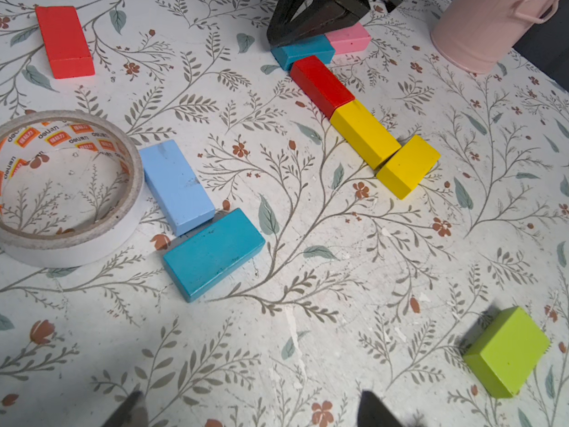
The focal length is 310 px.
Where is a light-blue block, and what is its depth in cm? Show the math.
Pixel: (175, 187)
Endpoints: (153, 145), (197, 226)
Span in pixels = √((197 − 153)² + (226 − 145)²) = 92 px
Physical span ≈ 6.2 cm
Depth = focal length × physical span ÷ span in pixels = 310 × 6.2 ÷ 92 = 20.9 cm
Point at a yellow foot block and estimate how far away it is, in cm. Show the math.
Pixel: (408, 165)
Endpoints: (395, 154), (422, 179)
Span in pixels = √((422 − 395)² + (179 − 154)²) = 37 px
Physical span ≈ 3.0 cm
Depth = focal length × physical span ÷ span in pixels = 310 × 3.0 ÷ 37 = 25.1 cm
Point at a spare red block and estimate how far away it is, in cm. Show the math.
Pixel: (65, 39)
Endpoints: (45, 46), (84, 36)
Span in pixels = √((84 − 45)² + (46 − 36)²) = 40 px
Physical span ≈ 2.9 cm
Depth = focal length × physical span ÷ span in pixels = 310 × 2.9 ÷ 40 = 22.5 cm
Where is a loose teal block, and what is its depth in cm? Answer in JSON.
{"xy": [213, 253], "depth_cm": 18.9}
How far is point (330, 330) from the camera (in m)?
0.200
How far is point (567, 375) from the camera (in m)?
0.228
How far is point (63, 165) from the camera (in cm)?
20.7
